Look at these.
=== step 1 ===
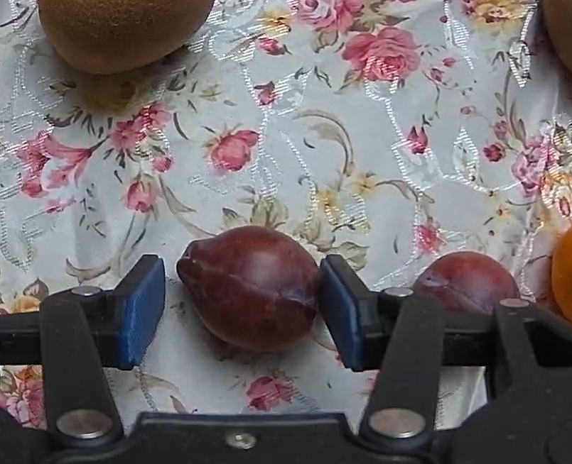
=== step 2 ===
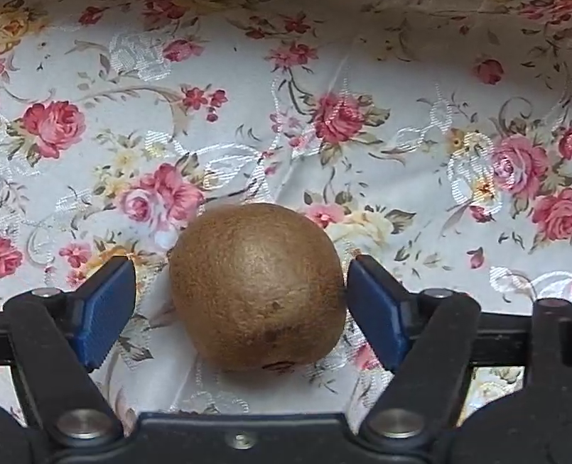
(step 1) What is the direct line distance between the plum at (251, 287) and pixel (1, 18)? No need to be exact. 13 cm.
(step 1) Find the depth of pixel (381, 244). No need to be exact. 18 cm.
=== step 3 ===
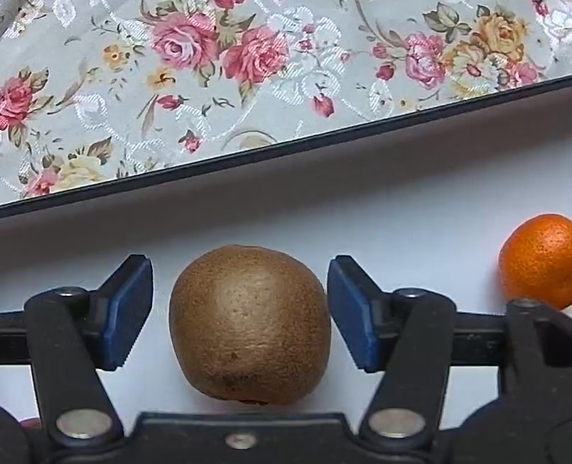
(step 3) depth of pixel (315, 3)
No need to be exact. 22 cm.
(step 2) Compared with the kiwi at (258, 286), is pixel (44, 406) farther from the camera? Nope.
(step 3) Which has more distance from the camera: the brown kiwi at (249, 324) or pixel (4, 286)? Pixel (4, 286).
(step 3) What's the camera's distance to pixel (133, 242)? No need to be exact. 20 cm.
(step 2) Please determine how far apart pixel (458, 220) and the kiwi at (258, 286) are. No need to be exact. 10 cm.
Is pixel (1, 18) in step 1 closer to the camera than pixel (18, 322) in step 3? Nope.
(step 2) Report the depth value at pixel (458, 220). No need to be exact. 20 cm.
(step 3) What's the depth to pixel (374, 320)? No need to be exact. 11 cm.
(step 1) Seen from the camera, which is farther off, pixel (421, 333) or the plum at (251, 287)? The plum at (251, 287).
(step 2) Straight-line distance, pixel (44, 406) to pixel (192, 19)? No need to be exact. 18 cm.
